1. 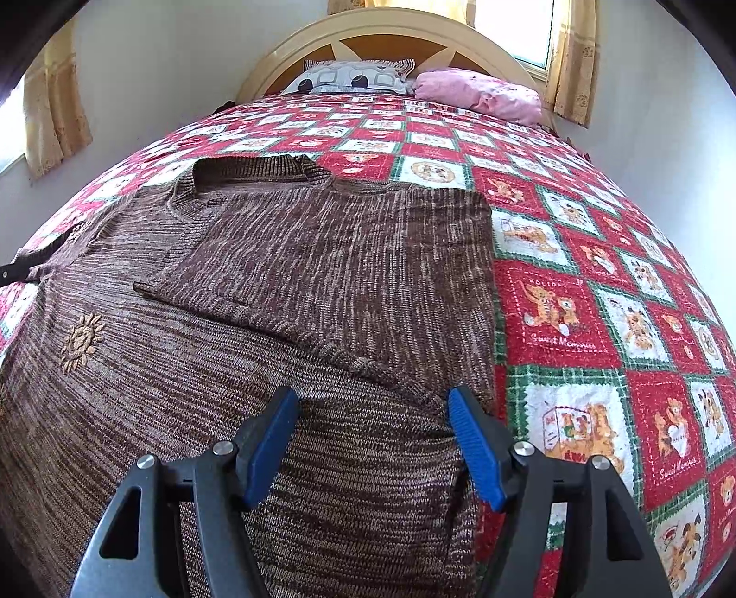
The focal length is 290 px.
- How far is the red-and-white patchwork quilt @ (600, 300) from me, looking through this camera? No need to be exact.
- About 7 inches
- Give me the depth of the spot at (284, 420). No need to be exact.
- About 3 inches
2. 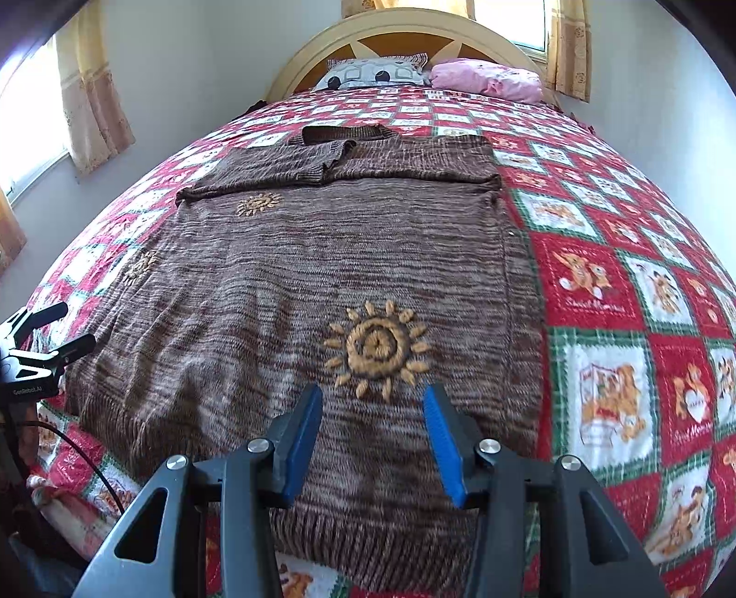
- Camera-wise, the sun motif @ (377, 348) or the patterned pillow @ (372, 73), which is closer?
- The sun motif
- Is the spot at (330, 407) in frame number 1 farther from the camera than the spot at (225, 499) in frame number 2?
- Yes
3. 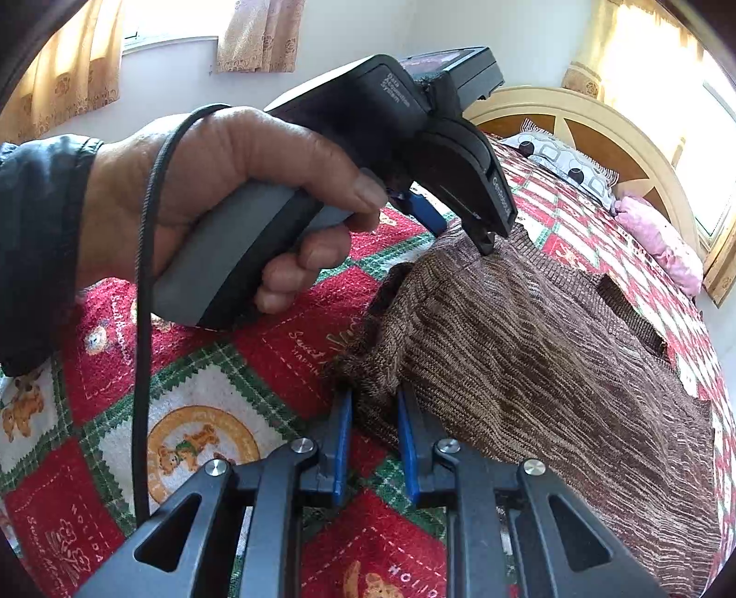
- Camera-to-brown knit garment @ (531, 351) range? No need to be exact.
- About 5 inches
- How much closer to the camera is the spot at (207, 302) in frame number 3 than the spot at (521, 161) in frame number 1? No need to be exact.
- 13 inches
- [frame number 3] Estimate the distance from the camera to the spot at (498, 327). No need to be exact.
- About 6 inches
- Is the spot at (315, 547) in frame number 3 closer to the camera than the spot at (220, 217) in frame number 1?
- Yes
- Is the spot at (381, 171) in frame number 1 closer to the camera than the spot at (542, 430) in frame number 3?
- No
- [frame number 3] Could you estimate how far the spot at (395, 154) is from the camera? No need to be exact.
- About 4 inches
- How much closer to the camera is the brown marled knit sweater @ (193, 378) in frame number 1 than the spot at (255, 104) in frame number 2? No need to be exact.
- 58 inches
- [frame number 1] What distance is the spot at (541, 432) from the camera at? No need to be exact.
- About 4 inches
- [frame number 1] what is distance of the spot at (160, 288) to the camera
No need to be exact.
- About 6 inches
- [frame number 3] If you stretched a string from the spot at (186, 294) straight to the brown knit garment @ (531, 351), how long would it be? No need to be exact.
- About 7 inches
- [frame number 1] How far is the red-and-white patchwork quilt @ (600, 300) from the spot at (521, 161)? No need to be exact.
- About 15 inches
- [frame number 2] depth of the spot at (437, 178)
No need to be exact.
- About 11 inches
